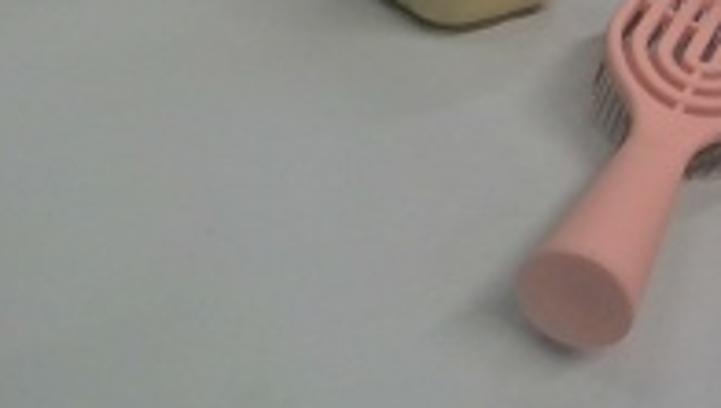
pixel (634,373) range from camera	23.2 cm
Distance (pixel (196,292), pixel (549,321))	10.1 cm
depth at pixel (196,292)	23.9 cm
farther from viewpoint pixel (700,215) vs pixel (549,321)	Pixel (700,215)
